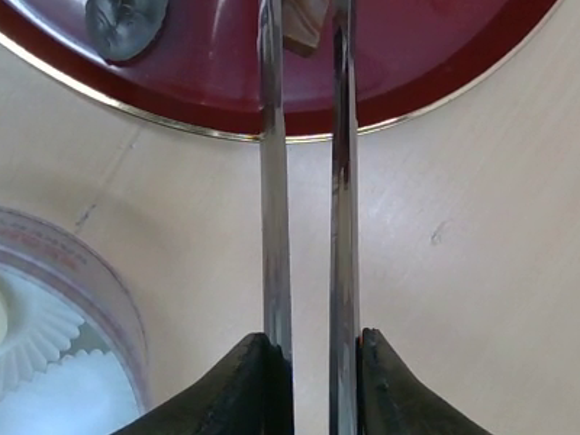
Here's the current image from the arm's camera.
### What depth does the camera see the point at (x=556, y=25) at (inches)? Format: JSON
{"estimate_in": 10.6}

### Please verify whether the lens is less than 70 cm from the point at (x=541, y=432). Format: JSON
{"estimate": true}

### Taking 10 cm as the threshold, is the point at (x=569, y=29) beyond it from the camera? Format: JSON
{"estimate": true}

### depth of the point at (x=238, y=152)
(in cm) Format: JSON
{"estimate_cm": 24.5}

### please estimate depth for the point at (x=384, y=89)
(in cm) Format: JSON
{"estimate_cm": 24.9}

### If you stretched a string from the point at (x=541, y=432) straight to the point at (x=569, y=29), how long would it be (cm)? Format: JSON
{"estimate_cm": 22.1}

